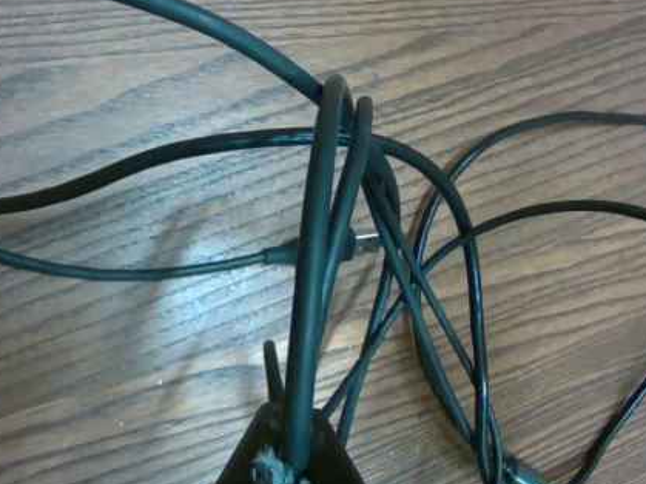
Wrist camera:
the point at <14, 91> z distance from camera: 6.9 inches
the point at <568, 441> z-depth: 10.0 inches
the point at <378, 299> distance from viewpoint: 8.7 inches
